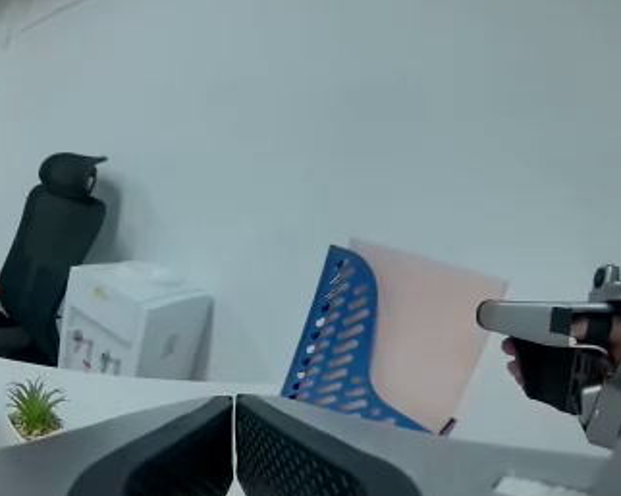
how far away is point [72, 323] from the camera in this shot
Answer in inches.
23.1 in
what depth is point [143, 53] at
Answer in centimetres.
91.4 cm
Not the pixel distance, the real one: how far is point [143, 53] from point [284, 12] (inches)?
23.6 in
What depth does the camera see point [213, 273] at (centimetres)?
83.1 cm
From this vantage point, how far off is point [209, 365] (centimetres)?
82.4 cm
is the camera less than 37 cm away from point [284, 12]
no
